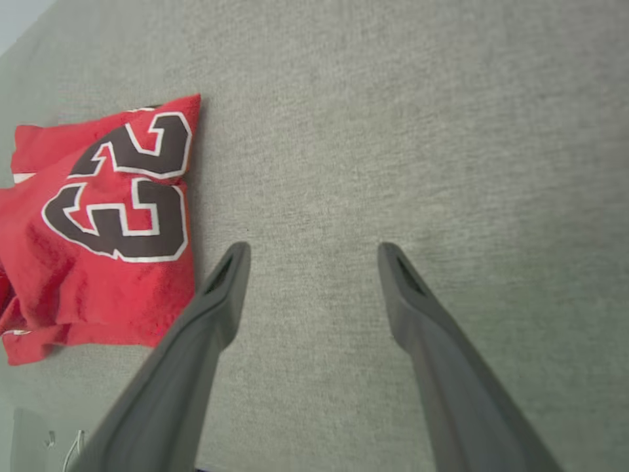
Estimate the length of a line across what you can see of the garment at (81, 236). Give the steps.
Actual span ≈ 16.2 cm
Edge pixels: (66, 125), (96, 343)
Span in pixels = √((96 − 66)² + (343 − 125)²) = 220 px
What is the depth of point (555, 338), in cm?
10.7
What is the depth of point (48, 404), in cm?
25.3
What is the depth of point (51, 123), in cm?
28.7
